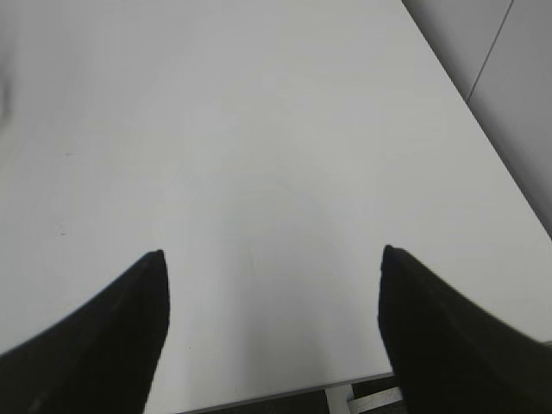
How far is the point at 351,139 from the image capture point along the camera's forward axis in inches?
17.54

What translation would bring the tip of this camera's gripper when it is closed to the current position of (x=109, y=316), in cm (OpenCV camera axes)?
(-3.2, -0.1, -3.7)

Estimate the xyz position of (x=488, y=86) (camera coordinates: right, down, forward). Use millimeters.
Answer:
(235, -116, 476)

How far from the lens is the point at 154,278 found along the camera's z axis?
4.11 inches

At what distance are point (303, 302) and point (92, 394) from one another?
0.285m

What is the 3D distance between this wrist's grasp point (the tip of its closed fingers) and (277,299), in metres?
0.236

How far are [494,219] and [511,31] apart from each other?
19.4cm

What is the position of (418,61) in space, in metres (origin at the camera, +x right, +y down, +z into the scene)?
(0.170, -0.157, 0.515)

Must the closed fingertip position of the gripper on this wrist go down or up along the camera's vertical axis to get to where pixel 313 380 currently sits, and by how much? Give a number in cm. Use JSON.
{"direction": "down", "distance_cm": 11.5}

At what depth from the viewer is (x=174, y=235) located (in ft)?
1.253

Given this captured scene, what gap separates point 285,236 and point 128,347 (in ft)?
0.964

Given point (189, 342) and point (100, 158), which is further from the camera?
point (100, 158)

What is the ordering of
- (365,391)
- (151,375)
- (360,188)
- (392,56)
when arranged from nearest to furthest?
(151,375), (365,391), (360,188), (392,56)

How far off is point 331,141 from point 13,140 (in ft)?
1.088

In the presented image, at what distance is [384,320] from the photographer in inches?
4.57

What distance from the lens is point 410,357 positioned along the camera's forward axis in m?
0.099

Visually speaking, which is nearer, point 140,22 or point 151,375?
point 151,375

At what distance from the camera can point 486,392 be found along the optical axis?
66 millimetres

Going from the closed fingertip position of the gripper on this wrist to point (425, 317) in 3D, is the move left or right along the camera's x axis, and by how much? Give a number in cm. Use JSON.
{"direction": "right", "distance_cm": 3.2}

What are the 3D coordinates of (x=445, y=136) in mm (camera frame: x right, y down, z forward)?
(176, -57, 447)

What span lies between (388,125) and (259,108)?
0.468ft

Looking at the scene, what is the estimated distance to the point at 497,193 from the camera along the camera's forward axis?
0.406 metres

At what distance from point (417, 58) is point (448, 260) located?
0.270 m

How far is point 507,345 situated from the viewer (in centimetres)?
7.4

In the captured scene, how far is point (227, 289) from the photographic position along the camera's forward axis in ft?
1.159

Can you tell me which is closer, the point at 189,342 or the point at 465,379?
the point at 465,379

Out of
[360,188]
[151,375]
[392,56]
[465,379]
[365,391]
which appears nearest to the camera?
[465,379]
